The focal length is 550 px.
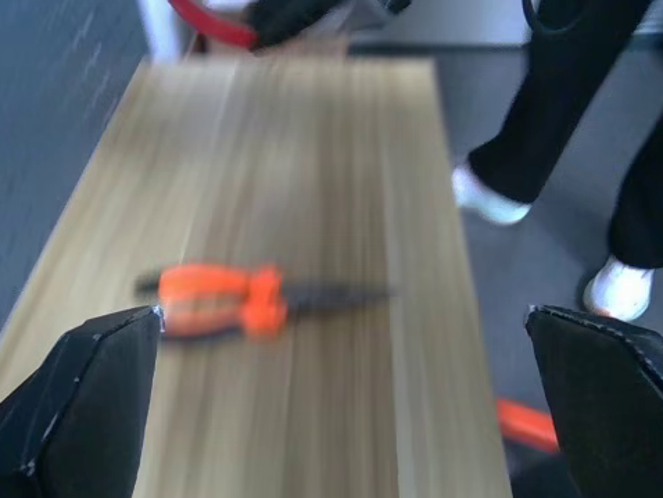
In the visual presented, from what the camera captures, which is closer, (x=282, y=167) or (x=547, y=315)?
(x=547, y=315)

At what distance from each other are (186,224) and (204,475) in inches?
6.91

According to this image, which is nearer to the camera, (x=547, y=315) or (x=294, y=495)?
(x=547, y=315)

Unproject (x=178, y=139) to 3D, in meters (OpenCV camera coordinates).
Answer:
(-0.123, -0.088, 0.439)

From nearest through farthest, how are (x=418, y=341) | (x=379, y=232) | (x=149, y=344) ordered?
1. (x=149, y=344)
2. (x=418, y=341)
3. (x=379, y=232)

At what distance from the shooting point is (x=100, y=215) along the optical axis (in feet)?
1.23

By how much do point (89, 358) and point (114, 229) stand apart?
31.8 centimetres

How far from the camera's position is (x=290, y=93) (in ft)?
1.59

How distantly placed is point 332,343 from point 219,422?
0.08 m

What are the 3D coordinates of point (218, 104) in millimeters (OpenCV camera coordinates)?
(-97, -123, 471)

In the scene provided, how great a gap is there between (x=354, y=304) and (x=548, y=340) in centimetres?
23.3

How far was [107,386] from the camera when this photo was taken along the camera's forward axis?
2.96 inches

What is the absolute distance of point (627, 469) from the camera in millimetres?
76

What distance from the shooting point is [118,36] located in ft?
1.52

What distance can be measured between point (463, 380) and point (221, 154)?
0.817ft

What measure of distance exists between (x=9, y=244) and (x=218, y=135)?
18.8 centimetres

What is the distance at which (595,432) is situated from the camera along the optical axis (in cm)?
8.4

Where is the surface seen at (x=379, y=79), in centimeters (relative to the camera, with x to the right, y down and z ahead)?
(4.2, -15.2, 50.3)

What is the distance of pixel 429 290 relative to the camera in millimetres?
340

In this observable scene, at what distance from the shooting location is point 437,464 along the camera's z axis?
0.27 metres

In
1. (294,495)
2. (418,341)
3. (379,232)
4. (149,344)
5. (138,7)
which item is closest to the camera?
(149,344)

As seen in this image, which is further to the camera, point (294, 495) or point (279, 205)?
point (279, 205)

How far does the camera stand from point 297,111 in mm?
465
